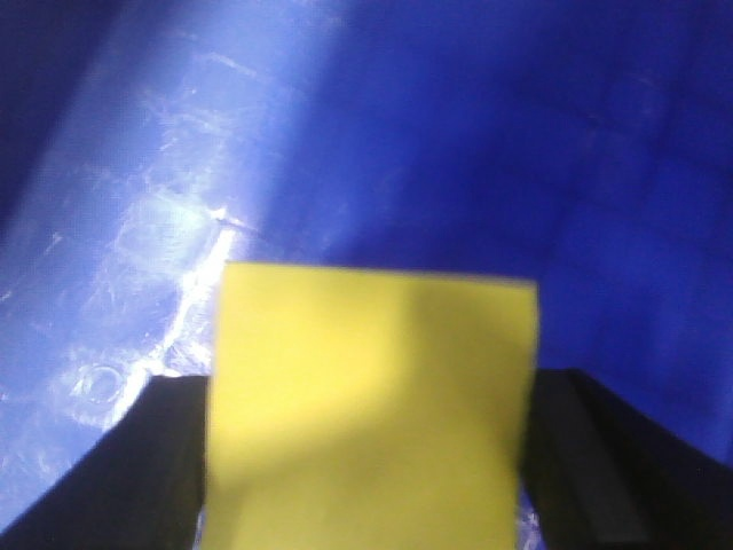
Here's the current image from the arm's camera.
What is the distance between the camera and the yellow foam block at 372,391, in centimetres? Roughly 9.5 cm.
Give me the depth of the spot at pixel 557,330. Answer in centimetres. Depth: 21.1 cm.
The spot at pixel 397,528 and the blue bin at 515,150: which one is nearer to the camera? Going with the spot at pixel 397,528.
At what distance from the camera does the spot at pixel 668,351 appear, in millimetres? I'd say 211 mm.
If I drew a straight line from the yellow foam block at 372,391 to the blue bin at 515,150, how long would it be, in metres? Looks like 0.150 m.
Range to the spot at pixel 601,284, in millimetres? About 213 mm from the camera.
